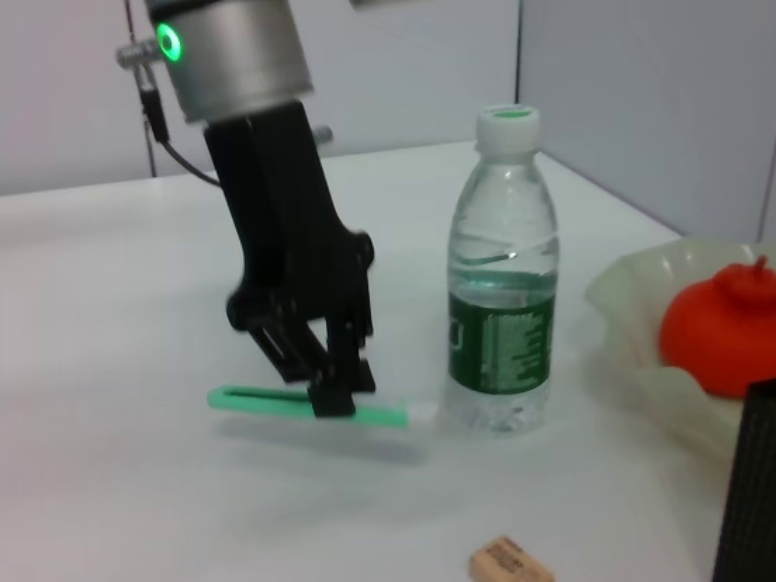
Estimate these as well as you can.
Query: Compute the depth of the green art knife in camera coordinates. Give it in centimeters. Answer in JSON.
Result: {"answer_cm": 43.3}
Query: Actual length of the upright bottle, please. Give it in centimeters. Answer in JSON.
Result: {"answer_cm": 18.0}
Query: Kindly provide the distance between the upright bottle at (501, 273) and the green art knife at (284, 406). Give it in centimeters. Answer in JSON.
Result: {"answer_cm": 12.9}
Query: Which lies at a shorter distance from the camera: the upright bottle or the small tan eraser? Answer in JSON.
Result: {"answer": "small tan eraser"}
Query: width check, the upright bottle vs 3.1 cm: is it wider
Answer in JSON.
Result: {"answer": true}
